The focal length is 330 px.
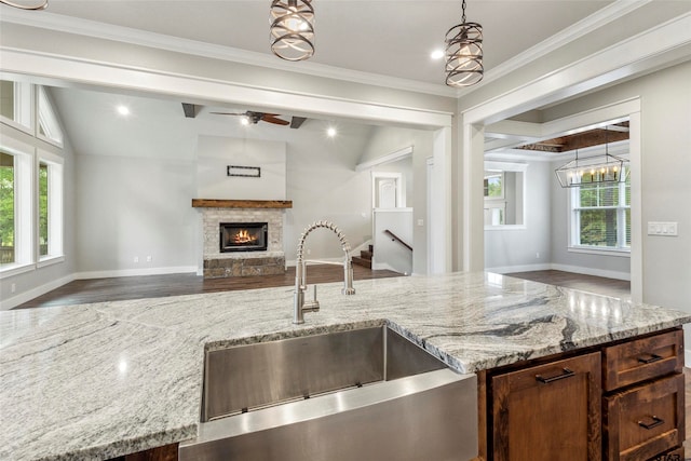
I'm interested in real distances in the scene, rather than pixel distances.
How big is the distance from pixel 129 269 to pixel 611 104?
8485 millimetres

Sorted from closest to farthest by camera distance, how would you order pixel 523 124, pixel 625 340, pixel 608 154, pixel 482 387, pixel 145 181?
pixel 482 387
pixel 625 340
pixel 523 124
pixel 608 154
pixel 145 181

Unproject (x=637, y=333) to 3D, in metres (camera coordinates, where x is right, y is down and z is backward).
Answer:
(1.02, 0.36, -1.16)

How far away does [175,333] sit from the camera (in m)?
1.14

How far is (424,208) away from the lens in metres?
5.54

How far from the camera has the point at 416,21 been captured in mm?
2615

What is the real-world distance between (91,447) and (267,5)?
279cm

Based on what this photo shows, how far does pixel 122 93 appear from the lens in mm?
2852

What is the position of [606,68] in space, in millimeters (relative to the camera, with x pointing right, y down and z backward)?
(1927, -1197, -2453)

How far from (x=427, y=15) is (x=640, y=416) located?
2713 mm

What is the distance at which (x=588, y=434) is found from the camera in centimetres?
110

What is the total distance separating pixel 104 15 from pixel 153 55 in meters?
0.39

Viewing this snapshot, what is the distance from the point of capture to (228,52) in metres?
3.02

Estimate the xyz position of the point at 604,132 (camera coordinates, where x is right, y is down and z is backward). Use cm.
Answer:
(417, -158, -536)

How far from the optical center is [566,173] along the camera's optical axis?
670cm

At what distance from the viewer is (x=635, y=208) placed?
3150 millimetres

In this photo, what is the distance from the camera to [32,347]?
1022 mm

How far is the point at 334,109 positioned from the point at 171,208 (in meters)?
5.45

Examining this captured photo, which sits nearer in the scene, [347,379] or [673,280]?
[347,379]

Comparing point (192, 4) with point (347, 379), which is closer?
point (347, 379)

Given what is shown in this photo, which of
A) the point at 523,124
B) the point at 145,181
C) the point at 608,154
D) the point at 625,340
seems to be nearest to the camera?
the point at 625,340

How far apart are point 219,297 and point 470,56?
5.82 feet
